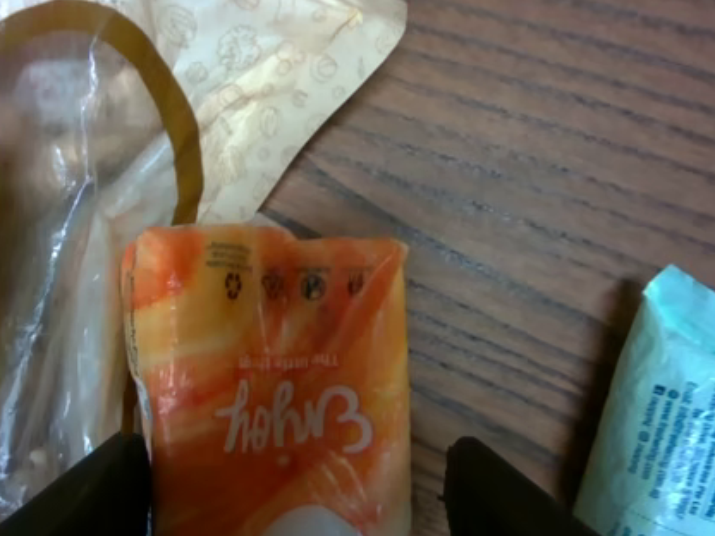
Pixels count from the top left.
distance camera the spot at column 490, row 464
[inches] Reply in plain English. The distance from the camera to the spot at column 490, row 464 comes out to 3.2 in.
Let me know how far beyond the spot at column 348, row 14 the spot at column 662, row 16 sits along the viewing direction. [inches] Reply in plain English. The spot at column 662, row 16 is more remote from the camera than the spot at column 348, row 14 by 1.1 in.
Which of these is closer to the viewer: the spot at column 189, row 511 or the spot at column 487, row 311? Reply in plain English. Checking the spot at column 189, row 511 against the spot at column 487, row 311, the one with less depth is the spot at column 189, row 511.
